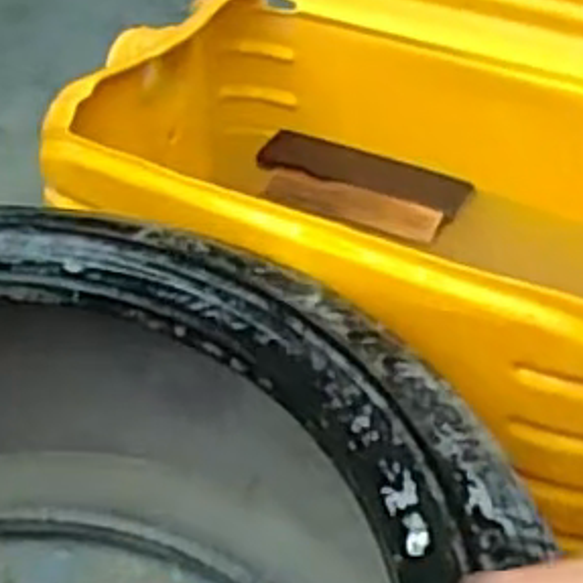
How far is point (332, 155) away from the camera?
88.5 cm

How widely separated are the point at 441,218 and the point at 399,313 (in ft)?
0.67

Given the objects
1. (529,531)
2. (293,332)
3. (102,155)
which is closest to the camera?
(529,531)

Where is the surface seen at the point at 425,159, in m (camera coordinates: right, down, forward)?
(0.100, -0.098, 0.876)

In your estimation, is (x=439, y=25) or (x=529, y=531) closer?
(x=529, y=531)

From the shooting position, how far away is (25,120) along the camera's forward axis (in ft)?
3.79

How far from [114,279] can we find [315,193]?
0.830 feet

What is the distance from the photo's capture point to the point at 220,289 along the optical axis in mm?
611

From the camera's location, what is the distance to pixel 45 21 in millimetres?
1270

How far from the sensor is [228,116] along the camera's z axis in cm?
92.6

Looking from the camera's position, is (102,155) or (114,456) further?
(114,456)

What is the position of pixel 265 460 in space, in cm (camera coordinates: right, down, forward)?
(-1.5, 10.2, 75.1)

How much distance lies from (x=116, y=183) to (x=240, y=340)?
156 mm

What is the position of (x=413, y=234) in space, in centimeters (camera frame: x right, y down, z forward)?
(8.5, -3.9, 82.4)

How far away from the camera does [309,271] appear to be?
25.30 inches

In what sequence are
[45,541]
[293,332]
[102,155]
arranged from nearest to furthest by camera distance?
[293,332] < [102,155] < [45,541]

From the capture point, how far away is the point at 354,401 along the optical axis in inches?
21.81

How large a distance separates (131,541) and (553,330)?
31.4 centimetres

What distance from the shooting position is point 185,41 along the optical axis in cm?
78.9

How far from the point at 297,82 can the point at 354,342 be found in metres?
0.36

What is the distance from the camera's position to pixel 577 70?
770 mm

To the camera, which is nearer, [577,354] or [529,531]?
[529,531]

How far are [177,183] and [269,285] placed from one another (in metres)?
0.11
